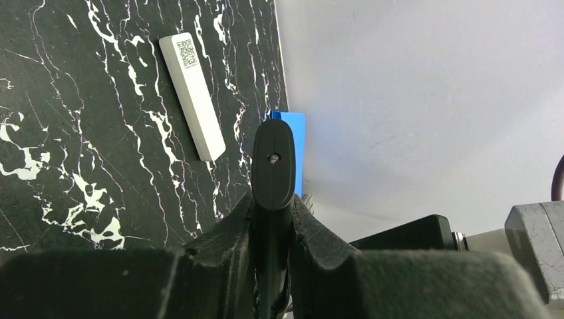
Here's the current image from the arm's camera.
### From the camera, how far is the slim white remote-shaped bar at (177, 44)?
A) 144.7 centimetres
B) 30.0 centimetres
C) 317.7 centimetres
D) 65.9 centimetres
B) 30.0 centimetres

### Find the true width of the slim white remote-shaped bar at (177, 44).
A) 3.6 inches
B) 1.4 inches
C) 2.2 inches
B) 1.4 inches

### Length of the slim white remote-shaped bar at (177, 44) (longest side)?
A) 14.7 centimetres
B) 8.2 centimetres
A) 14.7 centimetres

